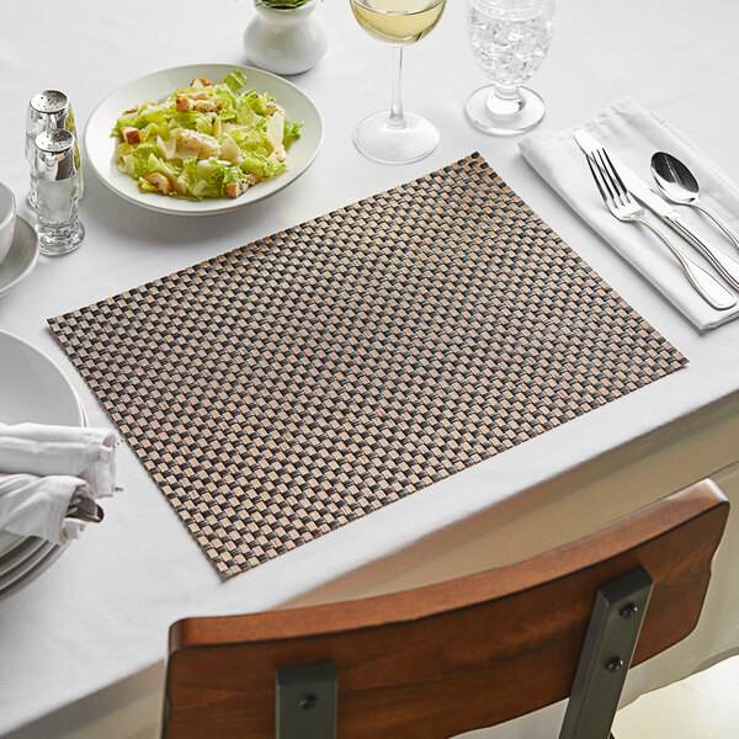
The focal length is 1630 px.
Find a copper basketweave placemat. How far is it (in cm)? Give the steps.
Position in the image: (355, 361)
Opposite edges: (113, 420), (616, 297)
Apparent span = √((616 − 113)² + (420 − 297)²) = 518 px
True span ≈ 38.8 cm
Depth = focal length × true span ÷ apparent span = 1630 × 38.8 ÷ 518 = 122.1 cm
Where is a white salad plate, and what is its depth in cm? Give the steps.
Position in the image: (165, 89)
Opposite edges: (84, 143), (320, 126)
Apparent span = √((320 − 84)² + (143 − 126)²) = 237 px
True span ≈ 19.9 cm
Depth = focal length × true span ÷ apparent span = 1630 × 19.9 ÷ 237 = 136.9 cm
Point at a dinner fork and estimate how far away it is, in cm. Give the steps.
Position in the image: (637, 216)
Opposite edges: (586, 154), (727, 308)
Apparent span = √((727 − 586)² + (308 − 154)²) = 209 px
True span ≈ 17.0 cm
Depth = focal length × true span ÷ apparent span = 1630 × 17.0 ÷ 209 = 132.6 cm
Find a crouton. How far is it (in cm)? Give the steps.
Position in the image: (198, 104)
Opposite edges: (175, 102), (222, 106)
Apparent span = √((222 − 175)² + (106 − 102)²) = 47 px
True span ≈ 3.9 cm
Depth = focal length × true span ÷ apparent span = 1630 × 3.9 ÷ 47 = 135.3 cm
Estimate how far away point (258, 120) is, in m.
1.359
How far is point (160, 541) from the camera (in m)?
1.119
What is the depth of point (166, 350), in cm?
122.4
